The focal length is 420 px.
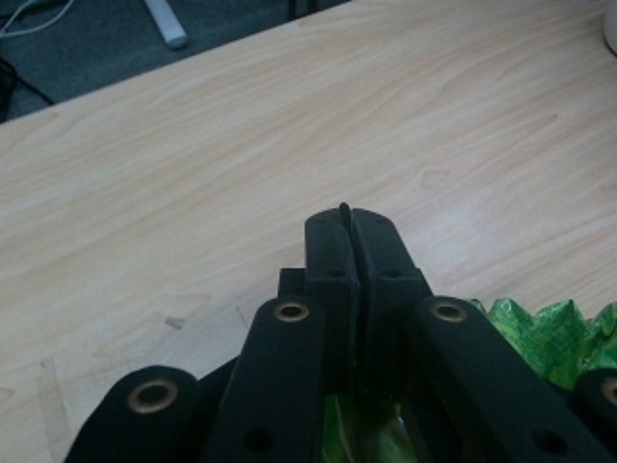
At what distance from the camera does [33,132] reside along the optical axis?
289 millimetres

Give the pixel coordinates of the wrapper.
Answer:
[592, 334]

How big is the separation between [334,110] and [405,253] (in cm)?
21.5

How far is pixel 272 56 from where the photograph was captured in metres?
0.32

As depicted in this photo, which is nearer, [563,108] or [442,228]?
[442,228]

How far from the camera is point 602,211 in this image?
234mm

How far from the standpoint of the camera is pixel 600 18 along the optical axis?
0.33m

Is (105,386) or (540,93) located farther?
(540,93)

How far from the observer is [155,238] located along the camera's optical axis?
0.781 ft

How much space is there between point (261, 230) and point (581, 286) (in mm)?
169

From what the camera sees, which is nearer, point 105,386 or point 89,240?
point 105,386

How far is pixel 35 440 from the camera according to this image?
0.600 feet

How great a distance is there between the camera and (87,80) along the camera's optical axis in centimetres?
125.0

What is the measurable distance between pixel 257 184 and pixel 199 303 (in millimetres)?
82

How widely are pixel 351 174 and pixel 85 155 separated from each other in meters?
0.18

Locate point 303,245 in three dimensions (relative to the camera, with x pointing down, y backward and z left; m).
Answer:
(0.008, -0.231, 0.003)

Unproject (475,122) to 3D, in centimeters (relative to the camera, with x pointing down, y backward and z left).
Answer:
(-7.2, -27.6, -11.0)

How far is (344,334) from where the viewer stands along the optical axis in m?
0.08
